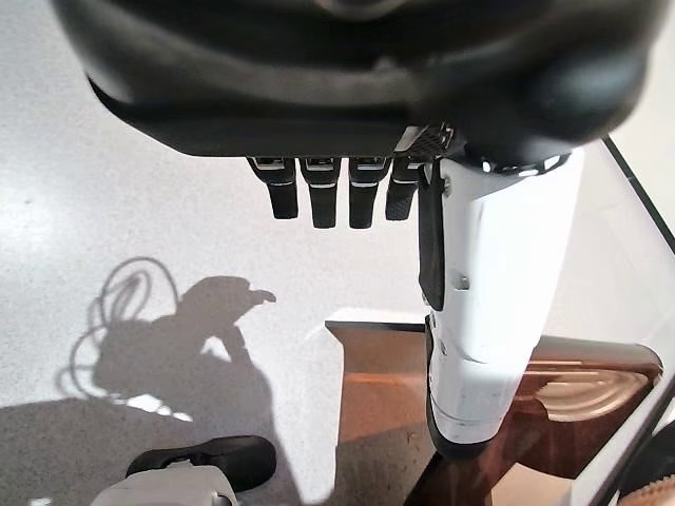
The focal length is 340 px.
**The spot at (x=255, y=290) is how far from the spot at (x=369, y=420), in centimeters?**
28.1

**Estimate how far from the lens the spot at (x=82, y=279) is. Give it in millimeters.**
459

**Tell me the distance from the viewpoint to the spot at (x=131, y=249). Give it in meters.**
0.496

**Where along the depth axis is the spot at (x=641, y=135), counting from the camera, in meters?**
1.327

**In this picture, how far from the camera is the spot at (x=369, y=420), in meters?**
0.559

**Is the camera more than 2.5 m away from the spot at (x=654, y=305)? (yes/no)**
No.

